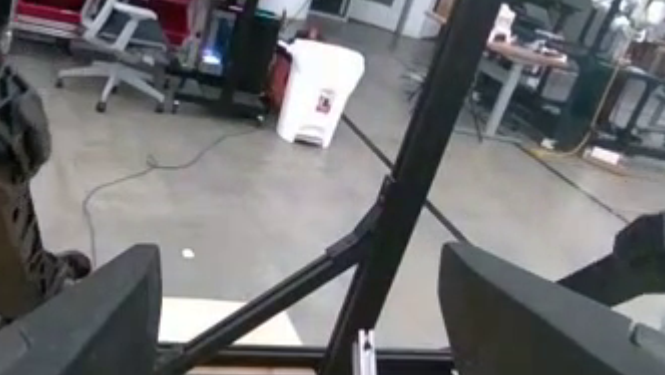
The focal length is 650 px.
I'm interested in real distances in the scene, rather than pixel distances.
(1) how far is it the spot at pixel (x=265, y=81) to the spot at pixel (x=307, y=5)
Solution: Straight line: 55 centimeters.
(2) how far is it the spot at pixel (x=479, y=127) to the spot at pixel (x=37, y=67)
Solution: Straight line: 348 centimeters.
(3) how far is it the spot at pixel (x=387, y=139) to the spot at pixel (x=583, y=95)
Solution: Straight line: 179 centimeters.
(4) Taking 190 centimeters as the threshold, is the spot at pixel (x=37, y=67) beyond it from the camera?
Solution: Yep
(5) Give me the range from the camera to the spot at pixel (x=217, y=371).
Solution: About 75 centimeters.
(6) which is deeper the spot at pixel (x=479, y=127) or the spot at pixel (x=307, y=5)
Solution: It's the spot at pixel (x=479, y=127).
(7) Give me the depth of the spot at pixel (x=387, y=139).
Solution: It's about 462 centimeters away.
